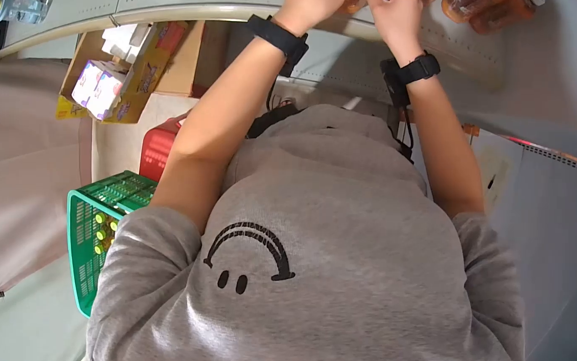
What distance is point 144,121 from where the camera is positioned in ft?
4.395

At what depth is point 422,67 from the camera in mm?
254

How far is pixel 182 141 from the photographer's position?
26.0 centimetres

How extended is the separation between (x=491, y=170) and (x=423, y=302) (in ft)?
2.742

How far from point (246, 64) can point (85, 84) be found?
0.655 m

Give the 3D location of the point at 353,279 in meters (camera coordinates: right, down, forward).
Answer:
(0.041, 0.060, 0.149)

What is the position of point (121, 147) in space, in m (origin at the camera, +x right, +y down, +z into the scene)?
(-1.030, -0.209, 1.355)

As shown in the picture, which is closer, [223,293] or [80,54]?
[223,293]

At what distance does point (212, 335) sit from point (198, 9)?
55.0cm

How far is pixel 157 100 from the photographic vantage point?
124.2 cm

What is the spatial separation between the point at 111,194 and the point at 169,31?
1.755 ft

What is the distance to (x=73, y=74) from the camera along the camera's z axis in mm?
574

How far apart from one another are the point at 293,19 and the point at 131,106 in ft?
2.172

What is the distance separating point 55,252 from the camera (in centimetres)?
93.3

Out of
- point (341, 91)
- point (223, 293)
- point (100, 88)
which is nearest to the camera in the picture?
point (223, 293)

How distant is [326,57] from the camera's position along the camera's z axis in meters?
0.963

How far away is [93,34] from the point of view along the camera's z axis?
0.561 meters

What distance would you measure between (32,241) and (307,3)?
1637 mm

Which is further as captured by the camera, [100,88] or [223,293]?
[100,88]

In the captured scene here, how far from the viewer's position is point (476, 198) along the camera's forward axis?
0.255m

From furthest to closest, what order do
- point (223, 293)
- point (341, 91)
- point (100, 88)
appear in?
point (341, 91)
point (100, 88)
point (223, 293)

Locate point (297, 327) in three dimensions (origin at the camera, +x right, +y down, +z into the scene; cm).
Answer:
(0.7, 8.2, 13.0)
